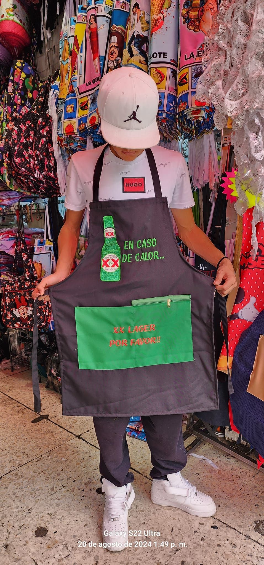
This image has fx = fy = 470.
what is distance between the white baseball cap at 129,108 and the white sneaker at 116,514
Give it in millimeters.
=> 1437 mm
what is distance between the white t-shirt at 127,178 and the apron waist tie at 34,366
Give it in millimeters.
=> 739 mm
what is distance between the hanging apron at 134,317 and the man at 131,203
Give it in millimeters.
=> 388 mm
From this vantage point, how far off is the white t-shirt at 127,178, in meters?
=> 1.593 m
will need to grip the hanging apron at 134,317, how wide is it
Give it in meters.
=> 0.543 m
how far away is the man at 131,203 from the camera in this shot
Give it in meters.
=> 1.575 m
